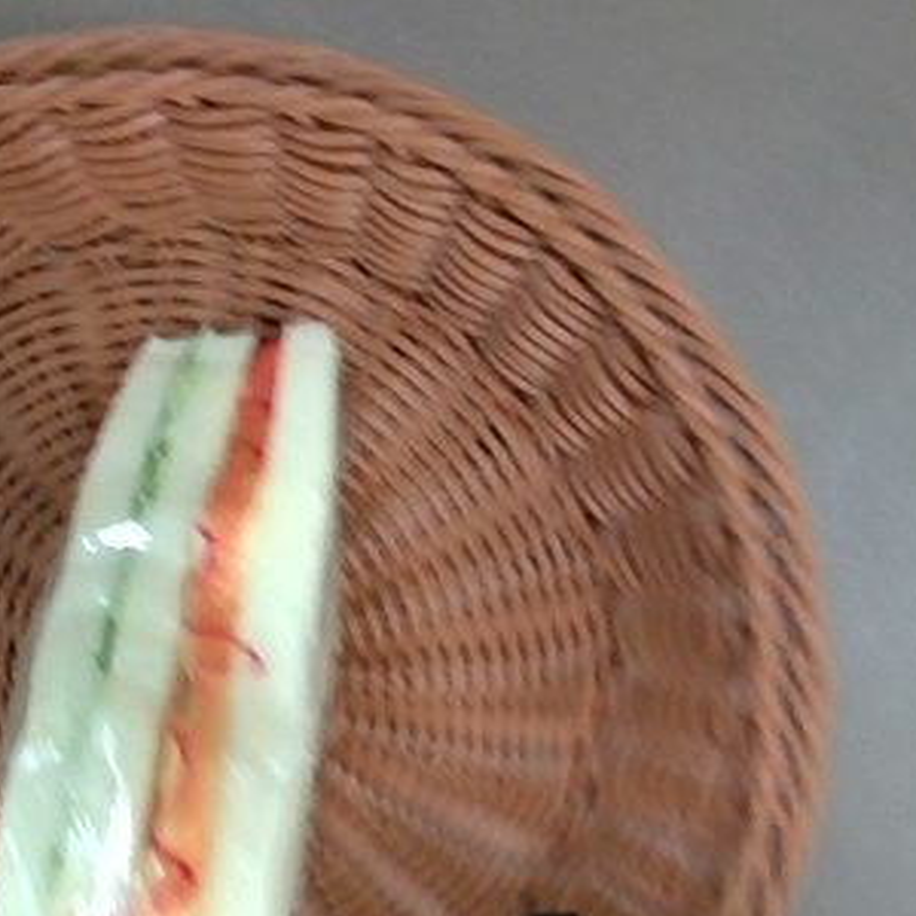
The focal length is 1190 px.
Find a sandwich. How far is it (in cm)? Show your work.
Position in the image: (178, 661)
Edges: (25, 673), (318, 713)
Size in pixels = √((318 − 25)² + (713 − 673)²) = 296 px
Physical size ≈ 5.5 cm
Depth = focal length × physical size ÷ size in pixels = 1190 × 5.5 ÷ 296 = 22.1 cm
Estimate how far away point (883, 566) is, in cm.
30.2
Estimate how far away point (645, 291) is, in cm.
24.1
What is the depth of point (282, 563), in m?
0.232
